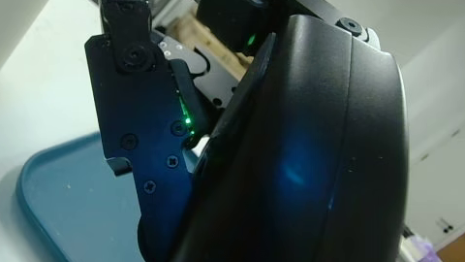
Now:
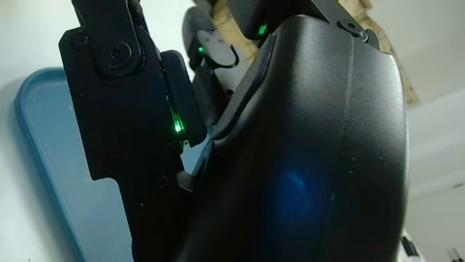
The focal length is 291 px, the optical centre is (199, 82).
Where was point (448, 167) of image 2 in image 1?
[410, 143]
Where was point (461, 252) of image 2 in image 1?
[448, 220]
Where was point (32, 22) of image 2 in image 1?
[10, 108]
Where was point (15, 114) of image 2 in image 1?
[20, 208]
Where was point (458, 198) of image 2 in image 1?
[428, 169]
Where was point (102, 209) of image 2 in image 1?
out of view
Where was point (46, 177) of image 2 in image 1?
out of view
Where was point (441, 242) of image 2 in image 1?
[427, 215]
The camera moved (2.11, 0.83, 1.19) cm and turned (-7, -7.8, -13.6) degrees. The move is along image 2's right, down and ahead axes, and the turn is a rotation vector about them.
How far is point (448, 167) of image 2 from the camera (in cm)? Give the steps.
In image 1: (410, 143)
Lens distortion: small
Without the rotation = (410, 143) rotated by (7, 7.8, 13.6) degrees = (450, 168)
Shift in x = 450 - 448 = 2 px, too small to triangulate
Estimated depth ≈ 322.3 cm
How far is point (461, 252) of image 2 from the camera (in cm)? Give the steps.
In image 1: (448, 220)
Lens distortion: too large to triangulate
Estimated depth ≈ 269.5 cm
